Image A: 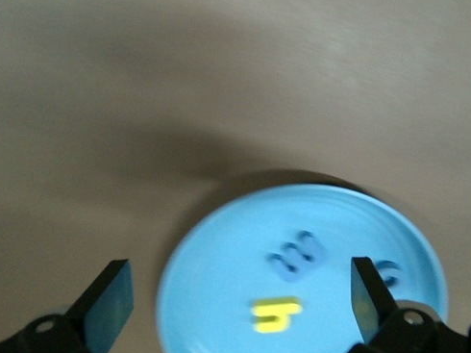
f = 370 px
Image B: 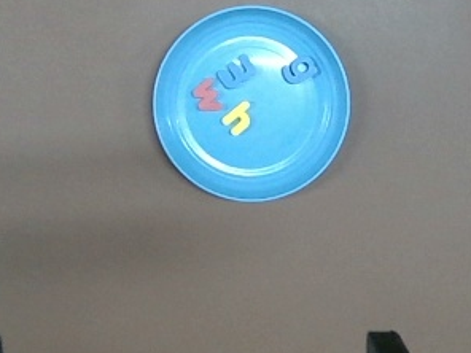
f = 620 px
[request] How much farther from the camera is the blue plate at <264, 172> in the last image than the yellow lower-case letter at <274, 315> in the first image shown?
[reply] 14.5 inches.
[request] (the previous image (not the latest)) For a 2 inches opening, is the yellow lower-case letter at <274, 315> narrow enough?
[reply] Yes.
